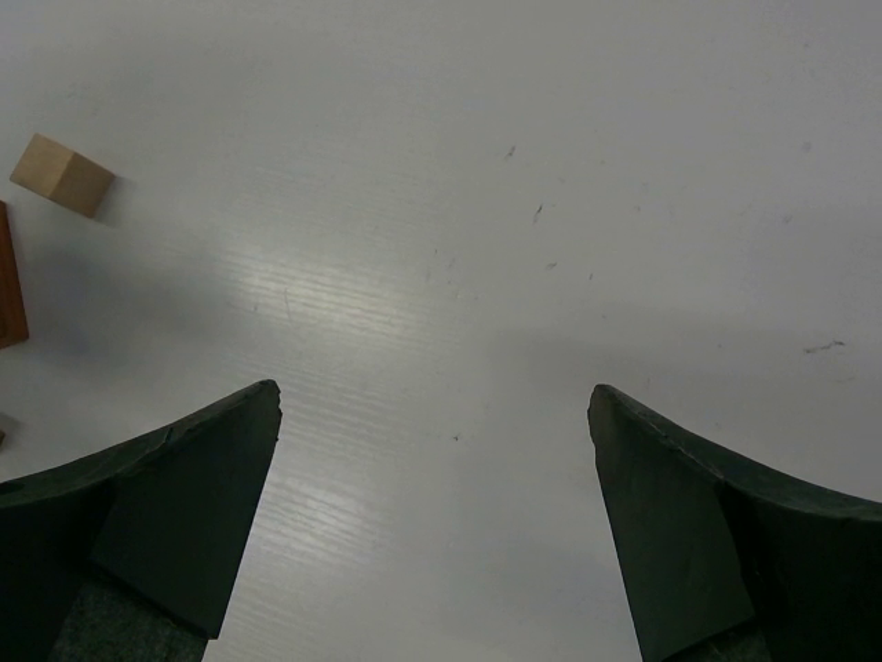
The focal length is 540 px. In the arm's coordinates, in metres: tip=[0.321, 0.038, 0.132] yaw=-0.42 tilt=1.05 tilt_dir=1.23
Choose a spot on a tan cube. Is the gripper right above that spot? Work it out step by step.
Tan cube: pixel (62, 174)
Where the gripper would land: (478, 407)
Gap right in the image ≈ -0.219 m
Gap up in the image ≈ 0.123 m
Image right, in the arm's axes = (cos(yaw), sin(yaw)) = (cos(-0.42), sin(-0.42)) = (0.913, -0.408)
Image up, in the arm's axes = (-sin(yaw), cos(yaw)) = (0.408, 0.913)
Move = gap right × image right + gap up × image up = -0.219 × (0.913, -0.408) + 0.123 × (0.408, 0.913) = (-0.150, 0.202) m
New position = tip + move = (0.321, 0.038) + (-0.150, 0.202) = (0.171, 0.240) m
Length of the move = √((-0.150)² + 0.202²) = 0.252 m
Lined up (within 0.02 m)? 0.252 ≥ 0.02, so no
